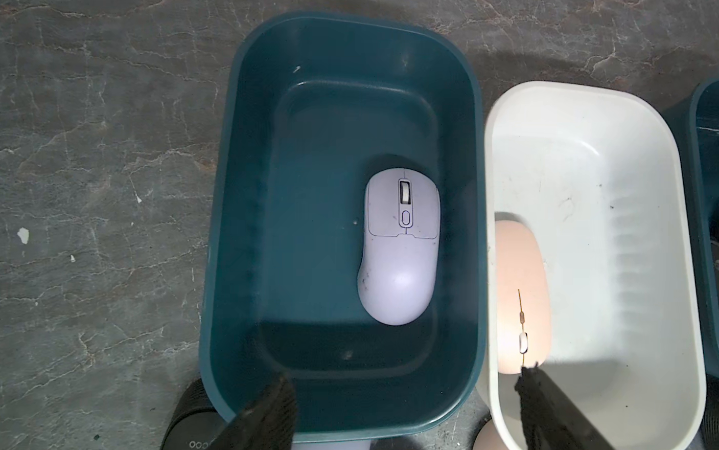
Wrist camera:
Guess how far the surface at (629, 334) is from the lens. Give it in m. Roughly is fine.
0.27
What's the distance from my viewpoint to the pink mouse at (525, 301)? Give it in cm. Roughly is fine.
25
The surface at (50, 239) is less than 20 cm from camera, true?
Nope
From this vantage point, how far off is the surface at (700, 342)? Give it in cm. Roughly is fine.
21
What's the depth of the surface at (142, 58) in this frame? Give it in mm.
287
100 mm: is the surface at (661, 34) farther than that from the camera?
Yep
